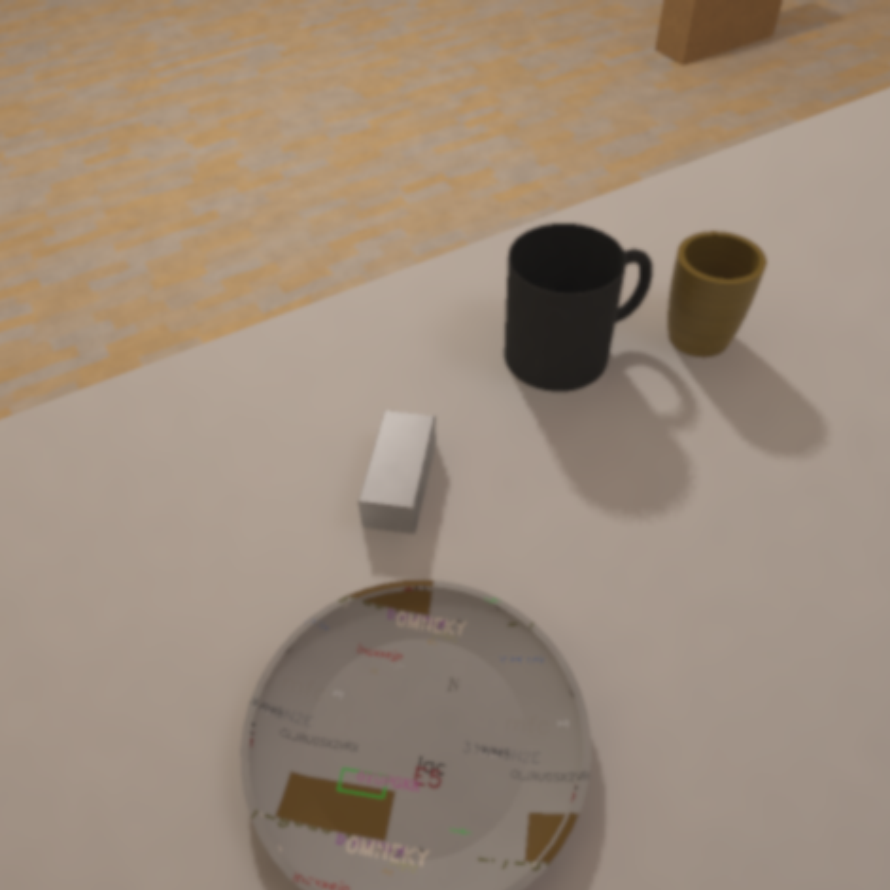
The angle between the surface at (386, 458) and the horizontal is 0°.
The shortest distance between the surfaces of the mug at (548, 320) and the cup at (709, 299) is 13 mm.
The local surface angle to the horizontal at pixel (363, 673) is 0°.
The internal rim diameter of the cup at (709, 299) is 51 mm.
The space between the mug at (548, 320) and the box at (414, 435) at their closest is 85 mm.
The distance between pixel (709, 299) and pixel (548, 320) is 116 mm.
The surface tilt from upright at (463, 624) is 67°.
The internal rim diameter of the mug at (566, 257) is 77 mm.
